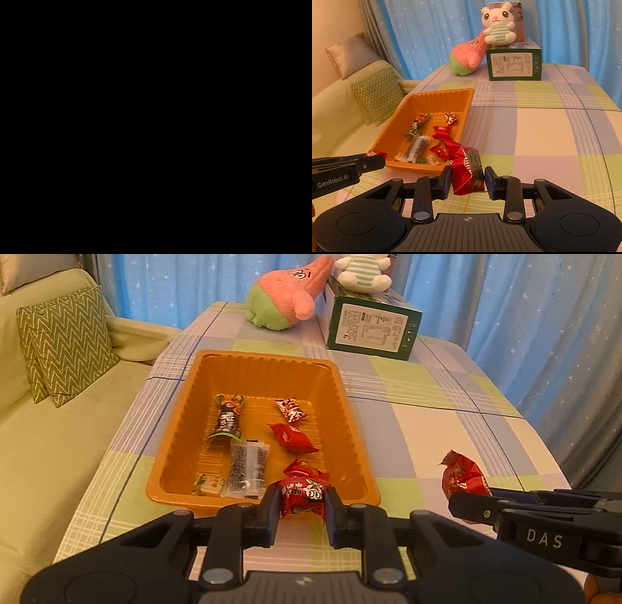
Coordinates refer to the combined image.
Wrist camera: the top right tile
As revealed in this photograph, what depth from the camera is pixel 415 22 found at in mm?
1014

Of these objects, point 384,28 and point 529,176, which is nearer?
point 529,176

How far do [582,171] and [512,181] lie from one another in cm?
27.1

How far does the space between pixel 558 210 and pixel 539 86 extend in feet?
1.773

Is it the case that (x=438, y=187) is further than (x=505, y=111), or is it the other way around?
(x=505, y=111)

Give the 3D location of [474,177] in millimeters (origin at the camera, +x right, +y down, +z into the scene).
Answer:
(7, 44, 129)

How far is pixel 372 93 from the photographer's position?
3.551 ft

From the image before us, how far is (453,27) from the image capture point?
34.46 inches

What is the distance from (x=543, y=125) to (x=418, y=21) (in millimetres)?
1171

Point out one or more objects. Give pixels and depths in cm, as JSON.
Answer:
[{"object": "worktop", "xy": [543, 123], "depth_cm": 38.0}, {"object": "red packet", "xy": [466, 170], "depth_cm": 13.3}]

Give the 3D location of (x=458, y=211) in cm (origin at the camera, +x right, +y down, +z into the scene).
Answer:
(-1.6, 15.0, 25.2)

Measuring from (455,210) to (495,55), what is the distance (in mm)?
508

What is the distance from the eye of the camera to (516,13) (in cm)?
51.0

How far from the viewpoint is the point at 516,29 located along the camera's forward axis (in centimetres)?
55.6

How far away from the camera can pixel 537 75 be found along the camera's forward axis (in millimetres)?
540

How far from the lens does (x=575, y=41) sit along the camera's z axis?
0.594m

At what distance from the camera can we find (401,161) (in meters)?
0.345
